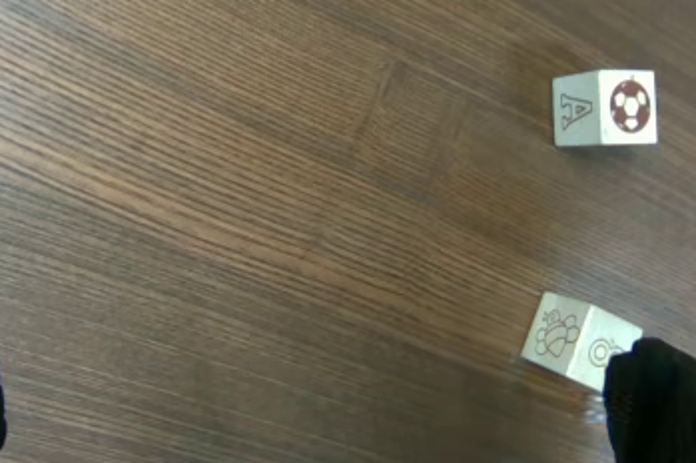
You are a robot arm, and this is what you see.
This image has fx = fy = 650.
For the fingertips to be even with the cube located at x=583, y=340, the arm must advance 122 mm.
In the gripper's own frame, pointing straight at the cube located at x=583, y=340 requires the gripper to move down.
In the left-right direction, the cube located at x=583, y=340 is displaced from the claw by 106 mm to the right.
